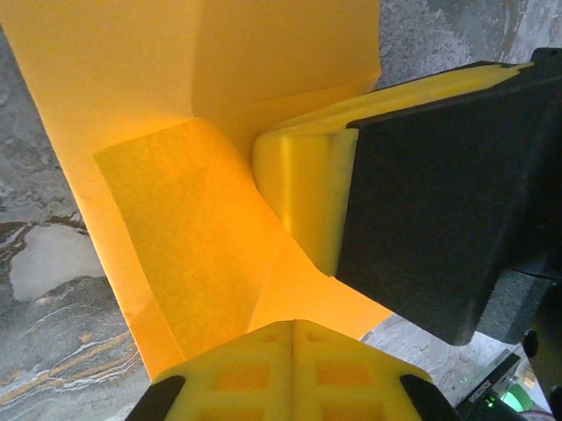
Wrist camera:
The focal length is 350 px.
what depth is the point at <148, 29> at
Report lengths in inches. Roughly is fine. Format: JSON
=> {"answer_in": 3}
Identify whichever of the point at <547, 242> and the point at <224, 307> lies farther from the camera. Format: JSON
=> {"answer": "point at <224, 307>"}
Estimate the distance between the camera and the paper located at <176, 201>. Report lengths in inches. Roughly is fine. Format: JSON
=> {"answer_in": 4}
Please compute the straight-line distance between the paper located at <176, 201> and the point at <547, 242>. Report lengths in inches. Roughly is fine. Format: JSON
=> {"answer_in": 3}
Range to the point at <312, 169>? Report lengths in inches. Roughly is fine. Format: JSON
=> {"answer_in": 3}
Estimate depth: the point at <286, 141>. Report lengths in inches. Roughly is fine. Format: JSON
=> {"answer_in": 3}
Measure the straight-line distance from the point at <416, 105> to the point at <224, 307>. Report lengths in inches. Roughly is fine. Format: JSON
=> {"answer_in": 3}
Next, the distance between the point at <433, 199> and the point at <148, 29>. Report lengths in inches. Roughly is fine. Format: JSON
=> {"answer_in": 3}
